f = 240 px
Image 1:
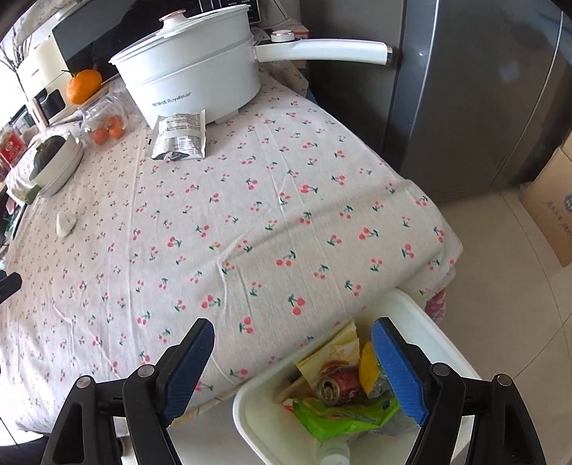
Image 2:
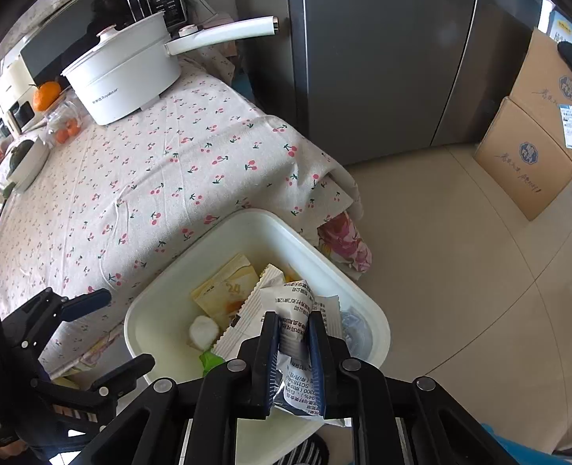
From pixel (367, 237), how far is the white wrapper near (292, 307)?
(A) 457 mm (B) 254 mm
(A)
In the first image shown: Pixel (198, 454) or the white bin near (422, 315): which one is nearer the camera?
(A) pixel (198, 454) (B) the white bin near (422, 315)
(B)
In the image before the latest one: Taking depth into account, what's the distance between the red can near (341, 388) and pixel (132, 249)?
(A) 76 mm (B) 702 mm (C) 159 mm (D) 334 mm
(D)
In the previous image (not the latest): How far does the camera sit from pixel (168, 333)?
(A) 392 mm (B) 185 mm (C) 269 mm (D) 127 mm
(B)
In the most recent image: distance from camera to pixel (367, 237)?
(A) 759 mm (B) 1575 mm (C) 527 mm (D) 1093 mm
(C)
